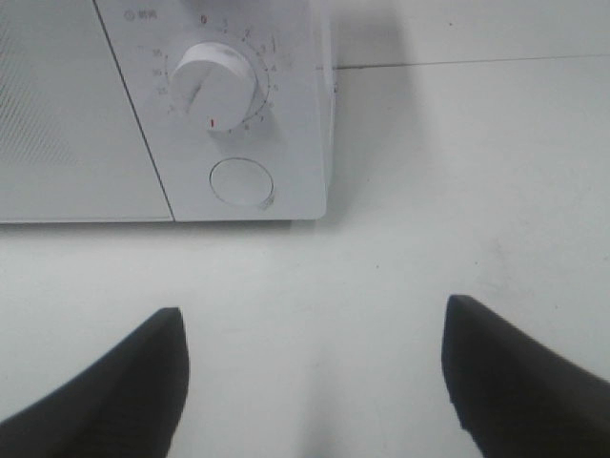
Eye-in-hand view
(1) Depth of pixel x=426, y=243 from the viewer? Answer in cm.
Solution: 27.7cm.
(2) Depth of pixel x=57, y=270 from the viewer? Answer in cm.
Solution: 26.6cm.
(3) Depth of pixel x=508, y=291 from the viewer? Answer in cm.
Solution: 24.9cm.
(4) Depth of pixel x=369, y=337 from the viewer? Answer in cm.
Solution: 22.9cm.
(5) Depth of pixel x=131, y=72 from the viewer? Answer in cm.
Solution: 22.2cm.
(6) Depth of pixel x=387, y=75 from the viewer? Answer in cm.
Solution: 44.5cm.
